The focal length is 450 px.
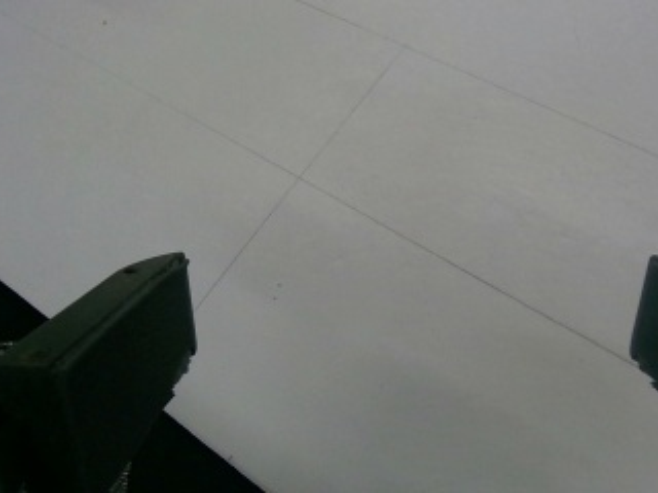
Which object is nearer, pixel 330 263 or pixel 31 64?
pixel 330 263

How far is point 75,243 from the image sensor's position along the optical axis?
0.210 meters

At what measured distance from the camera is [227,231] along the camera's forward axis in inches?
7.94

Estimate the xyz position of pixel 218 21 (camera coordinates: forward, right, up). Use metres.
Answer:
(0.252, -0.060, 0.124)

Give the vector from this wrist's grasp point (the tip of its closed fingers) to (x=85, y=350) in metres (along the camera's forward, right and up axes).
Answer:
(-0.047, -0.052, -0.008)

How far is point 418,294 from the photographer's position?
7.03 inches

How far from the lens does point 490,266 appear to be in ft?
0.587

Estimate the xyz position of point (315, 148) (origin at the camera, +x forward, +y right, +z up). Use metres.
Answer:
(0.212, -0.006, 0.046)

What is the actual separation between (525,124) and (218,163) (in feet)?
0.476

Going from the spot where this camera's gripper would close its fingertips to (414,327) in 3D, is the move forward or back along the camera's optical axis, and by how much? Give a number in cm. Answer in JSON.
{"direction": "forward", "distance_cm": 6.3}

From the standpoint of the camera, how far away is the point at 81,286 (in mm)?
201

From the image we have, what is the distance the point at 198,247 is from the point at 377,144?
0.093 meters

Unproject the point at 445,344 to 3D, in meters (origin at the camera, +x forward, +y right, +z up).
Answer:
(0.170, 0.045, -0.038)

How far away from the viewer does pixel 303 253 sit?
193mm

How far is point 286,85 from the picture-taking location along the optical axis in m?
0.228

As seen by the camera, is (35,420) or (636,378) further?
(636,378)

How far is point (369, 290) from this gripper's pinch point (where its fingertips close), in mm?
72

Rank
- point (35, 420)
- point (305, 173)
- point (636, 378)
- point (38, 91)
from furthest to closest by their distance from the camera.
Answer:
point (38, 91) > point (305, 173) > point (636, 378) > point (35, 420)

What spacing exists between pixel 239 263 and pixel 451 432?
10.8 centimetres

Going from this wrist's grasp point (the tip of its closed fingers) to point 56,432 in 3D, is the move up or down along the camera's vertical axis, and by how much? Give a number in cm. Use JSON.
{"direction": "down", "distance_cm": 1.8}

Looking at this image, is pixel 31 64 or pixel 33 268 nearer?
pixel 33 268

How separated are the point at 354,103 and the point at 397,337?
11.6 cm

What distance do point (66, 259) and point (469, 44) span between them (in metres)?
0.218

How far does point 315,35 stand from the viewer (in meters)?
0.238

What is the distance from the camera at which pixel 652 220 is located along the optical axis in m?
0.176

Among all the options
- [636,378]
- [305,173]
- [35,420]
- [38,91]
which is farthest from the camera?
[38,91]

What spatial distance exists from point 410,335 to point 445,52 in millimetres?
146
